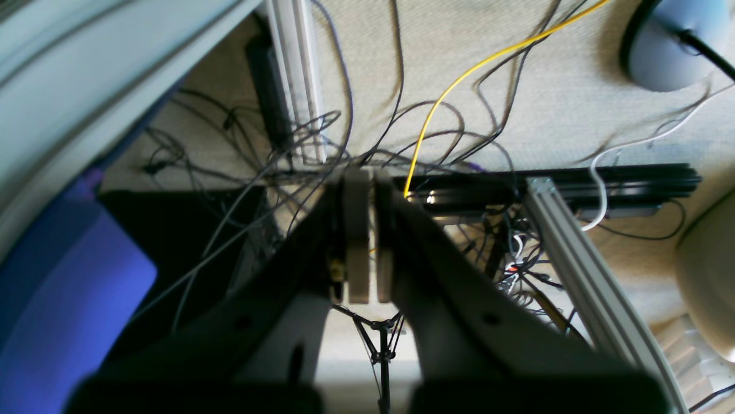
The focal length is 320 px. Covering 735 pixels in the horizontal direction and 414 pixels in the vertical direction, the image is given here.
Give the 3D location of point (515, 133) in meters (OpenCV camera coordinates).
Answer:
(0.333, -0.168, 0.710)

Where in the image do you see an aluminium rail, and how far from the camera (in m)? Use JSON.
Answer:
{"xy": [580, 259], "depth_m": 0.597}

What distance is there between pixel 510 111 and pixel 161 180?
85.5cm

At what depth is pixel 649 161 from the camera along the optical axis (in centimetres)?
75.4

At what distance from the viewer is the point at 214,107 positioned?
2.188ft

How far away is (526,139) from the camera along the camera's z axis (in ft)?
2.37

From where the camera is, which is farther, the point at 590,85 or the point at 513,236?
the point at 513,236

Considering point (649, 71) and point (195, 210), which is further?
point (195, 210)

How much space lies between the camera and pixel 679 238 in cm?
94.4

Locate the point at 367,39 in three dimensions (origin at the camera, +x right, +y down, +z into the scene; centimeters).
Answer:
(-0.2, -30.6, 57.2)

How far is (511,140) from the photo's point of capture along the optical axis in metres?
0.72

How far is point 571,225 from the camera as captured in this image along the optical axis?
0.66 meters

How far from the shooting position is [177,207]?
2.588ft

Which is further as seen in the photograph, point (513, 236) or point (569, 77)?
point (513, 236)

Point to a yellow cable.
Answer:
(433, 108)

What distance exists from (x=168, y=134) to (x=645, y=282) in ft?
5.08

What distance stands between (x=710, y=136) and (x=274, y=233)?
108.9cm

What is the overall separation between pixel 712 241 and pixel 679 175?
269 mm

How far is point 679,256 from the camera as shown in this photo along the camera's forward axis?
0.94 m
